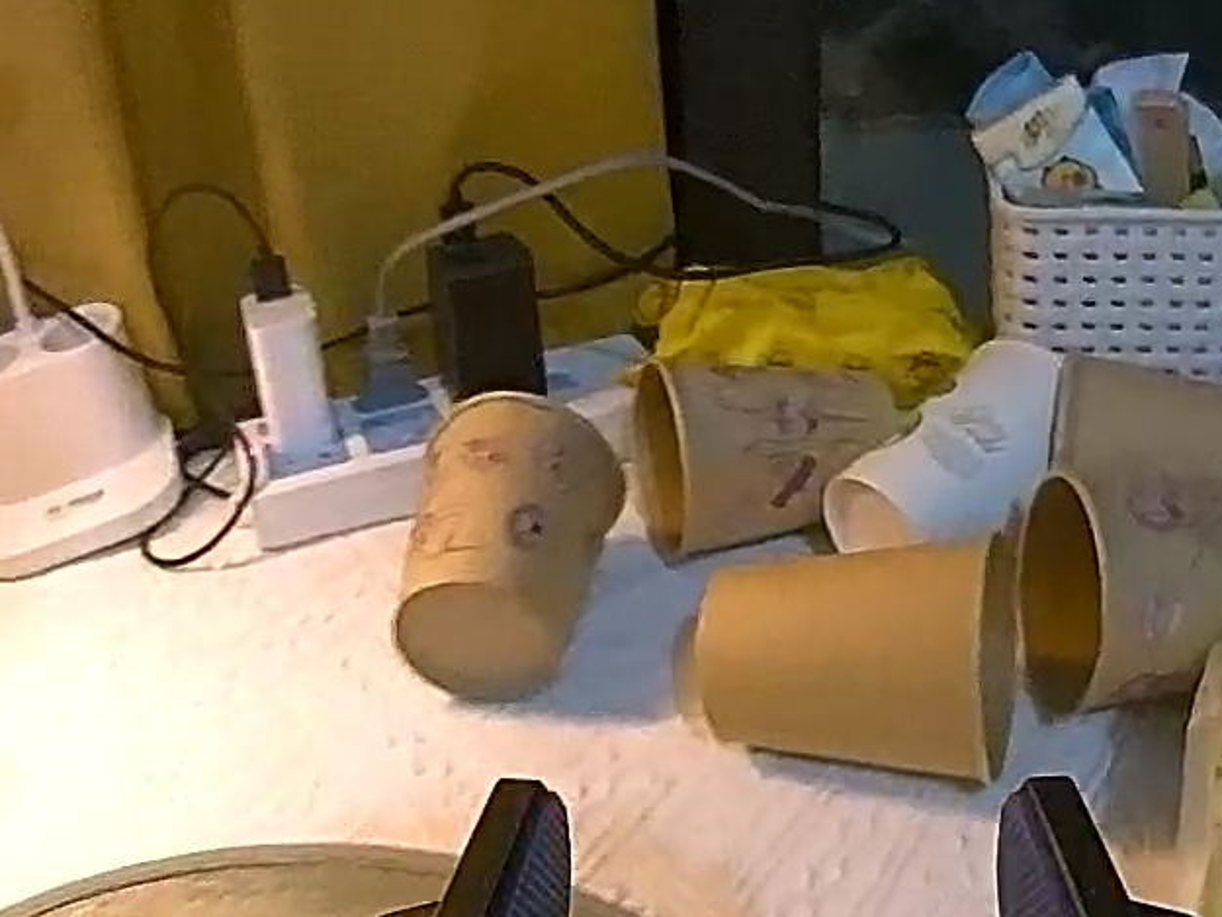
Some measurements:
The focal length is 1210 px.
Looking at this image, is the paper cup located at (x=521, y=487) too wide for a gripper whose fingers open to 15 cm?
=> No
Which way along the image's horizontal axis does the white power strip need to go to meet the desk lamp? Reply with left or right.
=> Left
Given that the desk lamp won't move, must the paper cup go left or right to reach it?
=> Left
